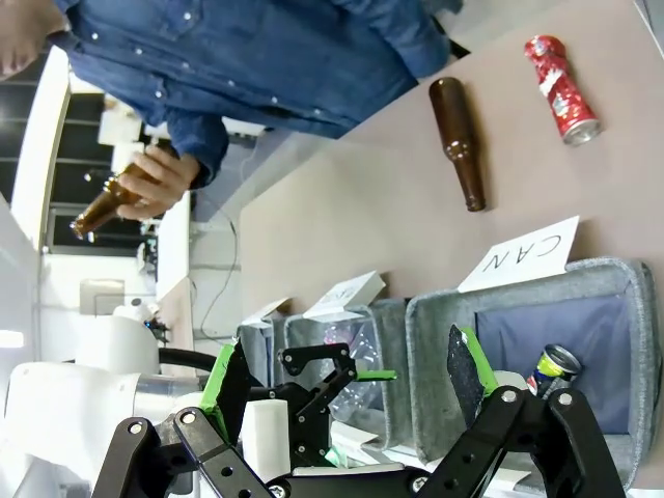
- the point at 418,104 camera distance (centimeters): 59.4
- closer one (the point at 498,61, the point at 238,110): point at 498,61
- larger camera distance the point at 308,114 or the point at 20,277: point at 20,277
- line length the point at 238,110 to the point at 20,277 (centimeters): 401.5
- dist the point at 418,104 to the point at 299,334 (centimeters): 48.3
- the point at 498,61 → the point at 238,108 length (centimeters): 46.1
